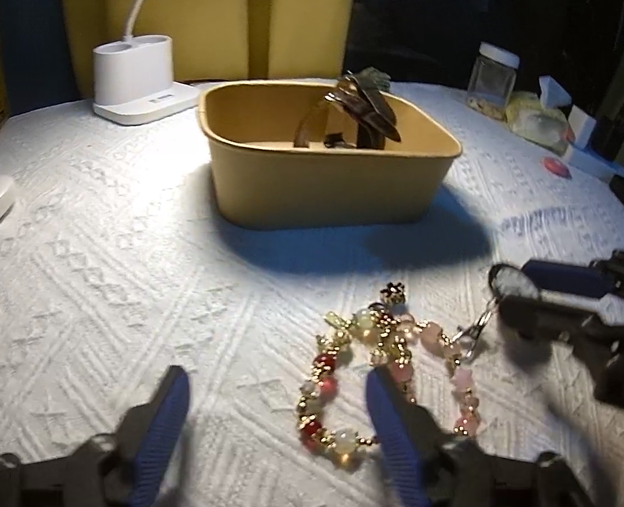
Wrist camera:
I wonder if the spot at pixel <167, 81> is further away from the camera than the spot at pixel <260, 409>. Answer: Yes.
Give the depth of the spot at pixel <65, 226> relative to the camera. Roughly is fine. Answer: About 18 cm.
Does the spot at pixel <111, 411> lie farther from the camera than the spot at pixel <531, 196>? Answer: No.
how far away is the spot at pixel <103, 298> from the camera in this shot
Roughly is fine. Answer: About 15 cm.
